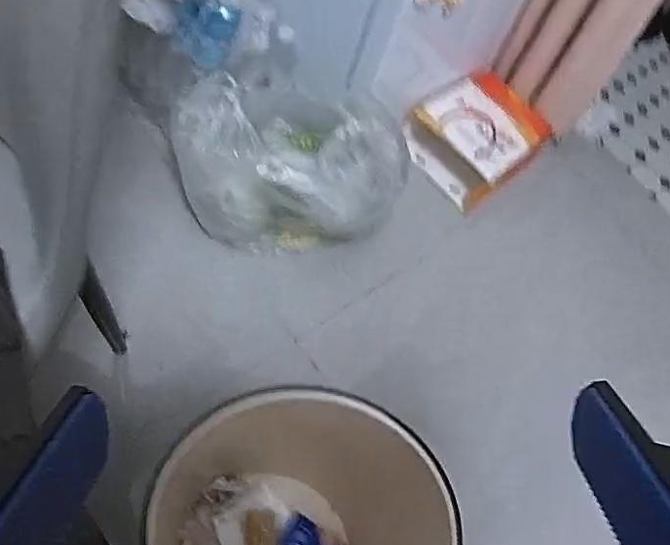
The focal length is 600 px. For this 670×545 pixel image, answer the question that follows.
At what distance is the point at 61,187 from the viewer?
387mm

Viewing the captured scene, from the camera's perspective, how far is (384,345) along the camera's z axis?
3.207 ft

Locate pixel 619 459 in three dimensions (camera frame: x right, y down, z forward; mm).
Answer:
(48, 32, 90)

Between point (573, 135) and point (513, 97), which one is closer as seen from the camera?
point (513, 97)

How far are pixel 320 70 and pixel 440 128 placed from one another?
255mm

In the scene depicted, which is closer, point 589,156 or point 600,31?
point 600,31

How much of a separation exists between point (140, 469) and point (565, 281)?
85.2 cm

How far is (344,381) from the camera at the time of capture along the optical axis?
93.1 centimetres

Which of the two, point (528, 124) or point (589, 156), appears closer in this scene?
point (528, 124)

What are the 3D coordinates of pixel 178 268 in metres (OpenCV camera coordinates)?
(-0.255, -0.005, 0.957)

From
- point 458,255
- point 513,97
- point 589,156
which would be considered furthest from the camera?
point 589,156

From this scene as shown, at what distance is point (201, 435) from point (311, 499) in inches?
10.01

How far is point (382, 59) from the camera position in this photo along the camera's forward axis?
2.990ft

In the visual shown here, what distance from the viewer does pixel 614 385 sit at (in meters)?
1.05

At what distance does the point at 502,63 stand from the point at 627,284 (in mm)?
553

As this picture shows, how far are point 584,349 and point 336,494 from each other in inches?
25.83

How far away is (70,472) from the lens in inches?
3.72

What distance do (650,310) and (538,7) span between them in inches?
26.79

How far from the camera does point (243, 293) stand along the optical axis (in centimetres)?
96.4

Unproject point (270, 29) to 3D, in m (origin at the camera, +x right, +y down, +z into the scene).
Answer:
(-0.110, -0.408, 0.950)

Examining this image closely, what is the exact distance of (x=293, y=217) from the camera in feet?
3.12

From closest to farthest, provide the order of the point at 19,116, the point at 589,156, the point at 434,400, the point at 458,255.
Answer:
the point at 19,116
the point at 434,400
the point at 458,255
the point at 589,156

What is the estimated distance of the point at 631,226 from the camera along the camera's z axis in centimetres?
127.2
